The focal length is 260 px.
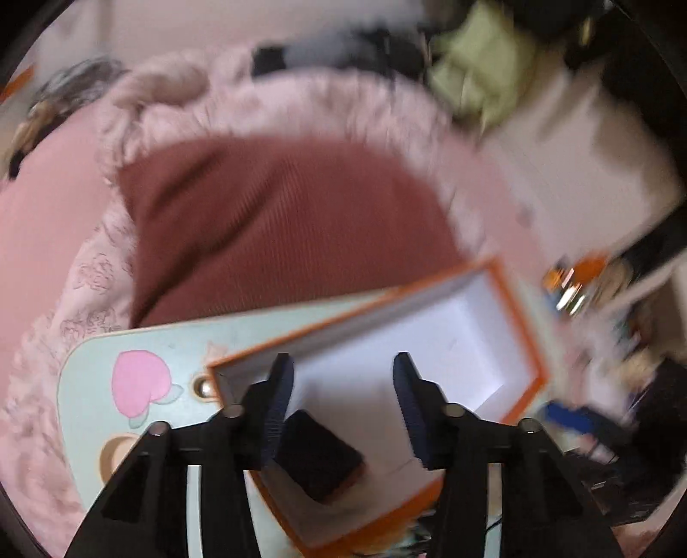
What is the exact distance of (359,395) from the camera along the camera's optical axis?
19.0 cm

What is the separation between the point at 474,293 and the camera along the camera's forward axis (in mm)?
243

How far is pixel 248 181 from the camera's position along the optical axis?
178mm

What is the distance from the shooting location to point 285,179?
18.9 centimetres

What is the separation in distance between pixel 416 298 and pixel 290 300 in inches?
3.72

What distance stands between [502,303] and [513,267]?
41.5 centimetres

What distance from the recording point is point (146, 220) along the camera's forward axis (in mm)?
152

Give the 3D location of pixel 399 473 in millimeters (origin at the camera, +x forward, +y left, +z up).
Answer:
(166, -44, -140)

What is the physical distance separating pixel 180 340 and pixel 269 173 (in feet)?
0.485

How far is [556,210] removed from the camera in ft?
1.984

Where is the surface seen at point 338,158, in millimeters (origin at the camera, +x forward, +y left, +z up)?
(230, 4, 127)

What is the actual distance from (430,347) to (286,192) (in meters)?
0.177

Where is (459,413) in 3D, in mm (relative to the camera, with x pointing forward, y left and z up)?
(73, -37, -39)

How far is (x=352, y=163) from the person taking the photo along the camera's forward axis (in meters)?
0.235

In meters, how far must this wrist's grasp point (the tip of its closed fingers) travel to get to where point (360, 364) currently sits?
0.074

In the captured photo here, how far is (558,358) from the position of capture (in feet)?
0.911

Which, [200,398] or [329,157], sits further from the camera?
[329,157]

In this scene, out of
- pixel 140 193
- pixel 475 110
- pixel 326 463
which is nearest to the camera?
pixel 326 463

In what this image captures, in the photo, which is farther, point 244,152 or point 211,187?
point 244,152

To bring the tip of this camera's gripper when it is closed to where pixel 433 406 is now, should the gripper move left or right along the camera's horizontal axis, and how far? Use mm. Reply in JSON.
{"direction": "right", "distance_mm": 31}

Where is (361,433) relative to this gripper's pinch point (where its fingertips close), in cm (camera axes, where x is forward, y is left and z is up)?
(4.6, -1.4, -7.0)

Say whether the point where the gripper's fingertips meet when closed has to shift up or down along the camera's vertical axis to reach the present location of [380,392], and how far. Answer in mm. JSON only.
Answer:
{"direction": "down", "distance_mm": 44}

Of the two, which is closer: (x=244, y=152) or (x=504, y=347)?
(x=244, y=152)

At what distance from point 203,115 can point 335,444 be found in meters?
0.521

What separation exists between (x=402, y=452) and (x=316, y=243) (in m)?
0.173

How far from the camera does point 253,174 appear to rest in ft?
0.597

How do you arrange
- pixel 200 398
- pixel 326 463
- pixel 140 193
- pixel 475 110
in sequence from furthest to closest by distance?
1. pixel 475 110
2. pixel 140 193
3. pixel 200 398
4. pixel 326 463
